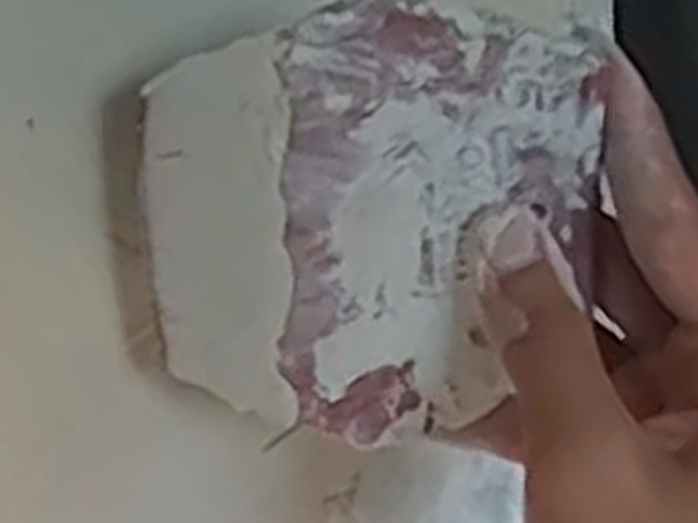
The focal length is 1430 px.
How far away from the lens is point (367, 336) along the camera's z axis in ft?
1.026

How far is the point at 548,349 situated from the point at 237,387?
71 millimetres

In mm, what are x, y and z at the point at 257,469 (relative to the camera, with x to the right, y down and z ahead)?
(-23, 52, 361)

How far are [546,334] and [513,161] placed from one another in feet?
0.123

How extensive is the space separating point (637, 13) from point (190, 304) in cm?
30.3

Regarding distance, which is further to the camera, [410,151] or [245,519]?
[245,519]

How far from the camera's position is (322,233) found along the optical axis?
303mm

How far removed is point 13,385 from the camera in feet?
1.001

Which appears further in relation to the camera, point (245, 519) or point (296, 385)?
point (245, 519)

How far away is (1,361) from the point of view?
0.302 meters

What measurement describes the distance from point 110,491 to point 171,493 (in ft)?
0.059

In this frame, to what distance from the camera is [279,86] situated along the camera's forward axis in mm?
290

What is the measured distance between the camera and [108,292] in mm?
318

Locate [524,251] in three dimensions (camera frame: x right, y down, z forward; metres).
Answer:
(0.036, -0.002, 0.297)

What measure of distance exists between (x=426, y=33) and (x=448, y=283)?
5.5 centimetres

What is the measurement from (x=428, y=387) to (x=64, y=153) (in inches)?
3.69

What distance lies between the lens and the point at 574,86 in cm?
29.1

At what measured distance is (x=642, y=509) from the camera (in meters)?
0.273

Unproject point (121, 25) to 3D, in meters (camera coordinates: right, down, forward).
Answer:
(-0.049, -0.050, 0.306)

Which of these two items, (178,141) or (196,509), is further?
(196,509)

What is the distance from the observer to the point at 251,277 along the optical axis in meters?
0.306
